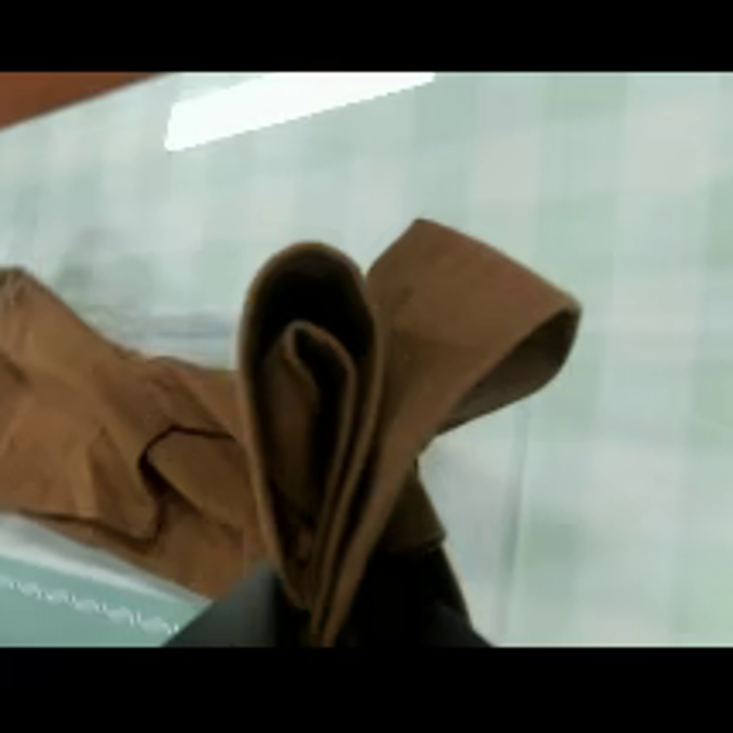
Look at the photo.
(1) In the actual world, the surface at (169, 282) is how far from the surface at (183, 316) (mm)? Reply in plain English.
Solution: The surface at (183, 316) lies at a distance from the surface at (169, 282) of about 31 millimeters.
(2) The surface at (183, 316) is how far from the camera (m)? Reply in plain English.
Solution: The camera is separated from the surface at (183, 316) by 0.520 meters.
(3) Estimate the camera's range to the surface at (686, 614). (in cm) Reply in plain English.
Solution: The surface at (686, 614) is at a depth of 32.3 centimeters.
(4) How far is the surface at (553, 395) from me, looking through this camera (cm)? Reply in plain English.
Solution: The camera sees the surface at (553, 395) at a depth of 37.1 centimeters.
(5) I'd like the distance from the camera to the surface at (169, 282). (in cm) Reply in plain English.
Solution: The surface at (169, 282) appears at a camera distance of 53.4 centimeters.
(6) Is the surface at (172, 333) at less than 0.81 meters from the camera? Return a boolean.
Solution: true
